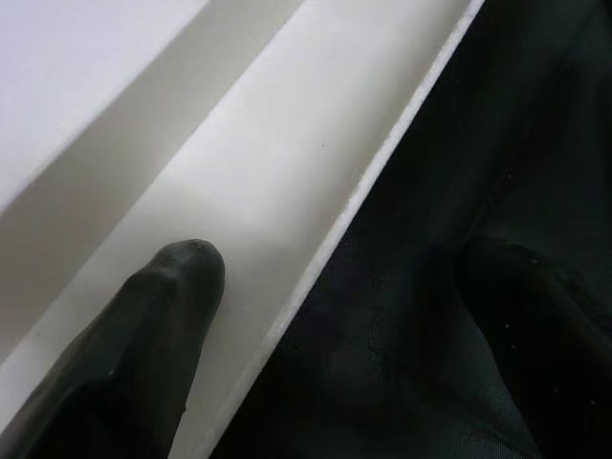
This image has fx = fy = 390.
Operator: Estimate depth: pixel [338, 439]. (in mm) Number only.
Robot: 98
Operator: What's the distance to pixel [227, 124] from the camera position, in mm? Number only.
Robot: 129
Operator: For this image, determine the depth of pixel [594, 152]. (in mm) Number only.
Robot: 128
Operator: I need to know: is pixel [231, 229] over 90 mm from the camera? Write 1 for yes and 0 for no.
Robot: 1
